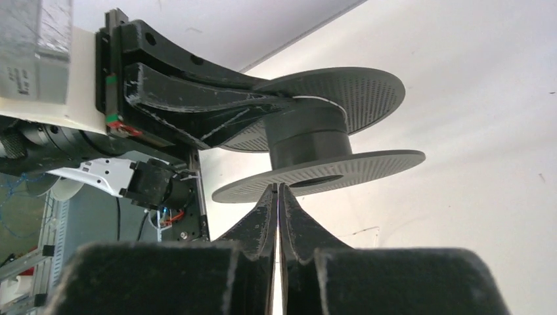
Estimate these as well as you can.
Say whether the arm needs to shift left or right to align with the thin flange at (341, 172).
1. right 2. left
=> 1
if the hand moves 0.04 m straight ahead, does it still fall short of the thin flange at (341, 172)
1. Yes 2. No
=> 1
